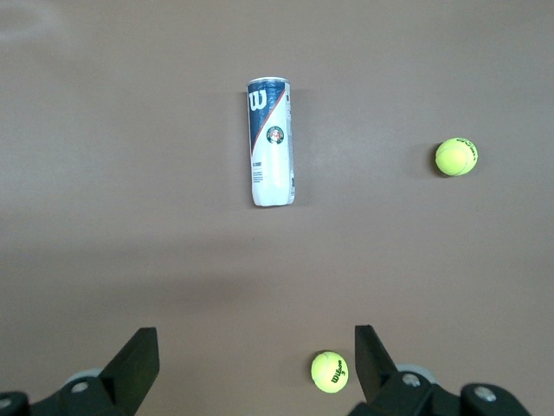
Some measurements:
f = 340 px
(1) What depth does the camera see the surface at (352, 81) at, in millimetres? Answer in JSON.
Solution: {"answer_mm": 613}
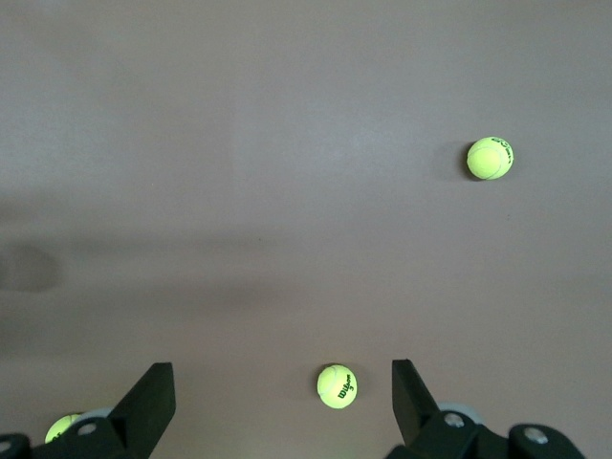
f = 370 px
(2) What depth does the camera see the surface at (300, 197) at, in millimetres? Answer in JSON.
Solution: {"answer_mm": 617}
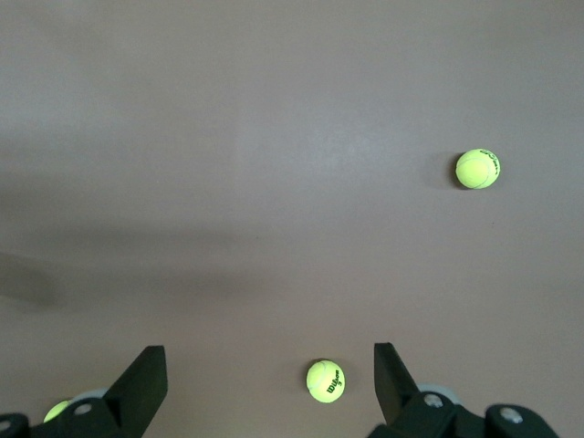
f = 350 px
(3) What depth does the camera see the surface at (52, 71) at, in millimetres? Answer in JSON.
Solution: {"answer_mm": 583}
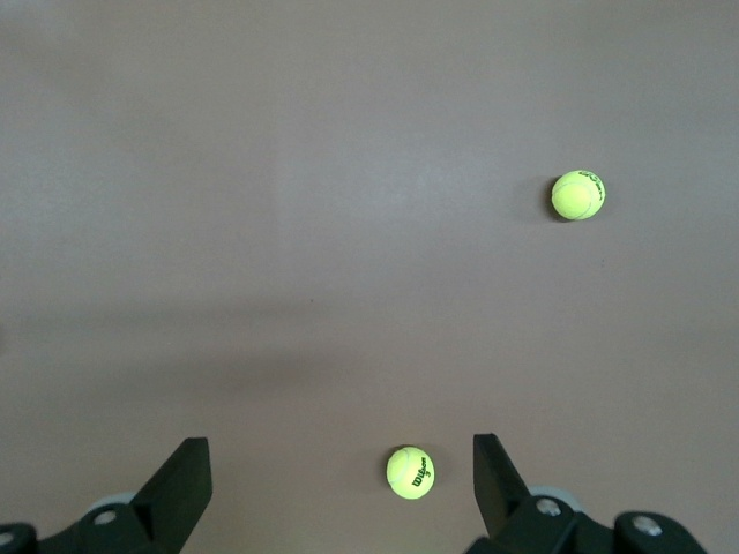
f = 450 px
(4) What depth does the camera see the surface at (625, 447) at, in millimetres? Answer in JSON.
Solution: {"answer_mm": 689}
